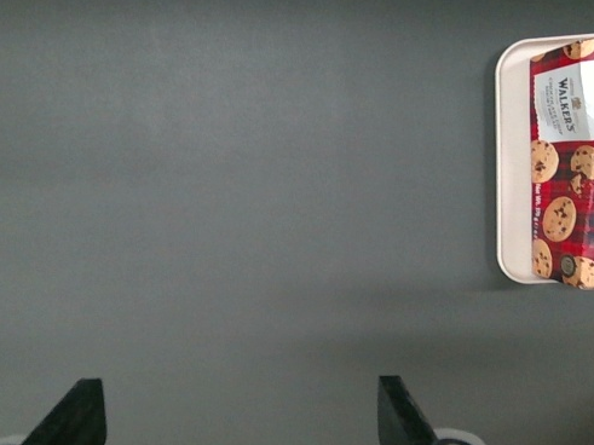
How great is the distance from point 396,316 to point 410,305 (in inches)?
0.82

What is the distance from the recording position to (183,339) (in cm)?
55.5

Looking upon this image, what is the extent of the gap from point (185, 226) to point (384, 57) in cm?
29.2

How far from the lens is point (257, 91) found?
0.53m

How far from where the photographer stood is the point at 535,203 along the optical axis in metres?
0.53

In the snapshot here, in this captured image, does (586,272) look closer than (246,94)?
Yes

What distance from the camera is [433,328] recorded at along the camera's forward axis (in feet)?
1.81

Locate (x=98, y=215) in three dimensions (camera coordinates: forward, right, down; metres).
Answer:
(0.540, -0.234, -0.008)

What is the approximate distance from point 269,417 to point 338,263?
20.8 centimetres

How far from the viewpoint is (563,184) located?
49.0 centimetres

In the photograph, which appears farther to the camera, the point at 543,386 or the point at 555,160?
the point at 543,386

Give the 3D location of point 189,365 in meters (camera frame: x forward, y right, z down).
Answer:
(0.559, -0.131, 0.174)

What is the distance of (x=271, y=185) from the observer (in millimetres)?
536

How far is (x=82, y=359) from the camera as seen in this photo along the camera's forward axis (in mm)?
559

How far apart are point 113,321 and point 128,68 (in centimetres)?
29.7

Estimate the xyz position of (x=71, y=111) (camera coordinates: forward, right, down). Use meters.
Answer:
(0.528, -0.260, -0.128)

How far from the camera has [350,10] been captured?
1.689 feet

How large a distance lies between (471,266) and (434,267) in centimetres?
4.1

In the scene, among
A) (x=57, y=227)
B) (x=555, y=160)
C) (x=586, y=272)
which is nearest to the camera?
(x=586, y=272)

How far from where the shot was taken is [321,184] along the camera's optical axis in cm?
53.5

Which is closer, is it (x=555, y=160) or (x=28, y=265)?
(x=555, y=160)

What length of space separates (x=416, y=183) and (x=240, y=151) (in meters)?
0.20

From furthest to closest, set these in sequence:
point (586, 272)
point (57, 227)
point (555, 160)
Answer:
point (57, 227) → point (555, 160) → point (586, 272)
